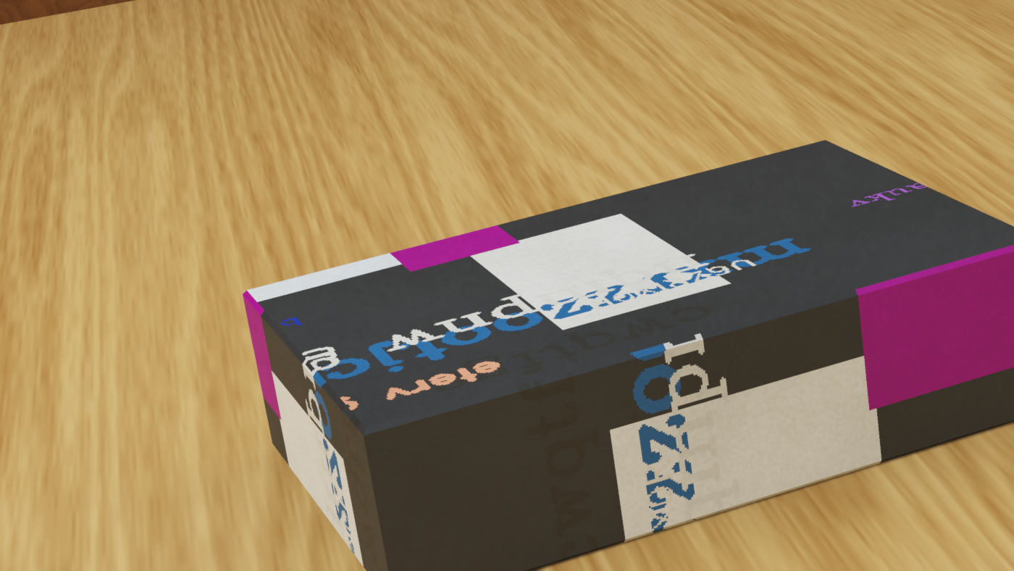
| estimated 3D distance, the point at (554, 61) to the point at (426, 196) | 11.6 centimeters |
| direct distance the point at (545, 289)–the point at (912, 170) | 15.7 centimeters |
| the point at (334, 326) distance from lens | 37.6 centimeters |
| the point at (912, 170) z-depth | 50.6 centimeters |
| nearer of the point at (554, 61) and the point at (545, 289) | The point at (545, 289) |
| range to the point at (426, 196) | 54.2 centimeters |
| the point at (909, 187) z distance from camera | 40.0 centimeters |
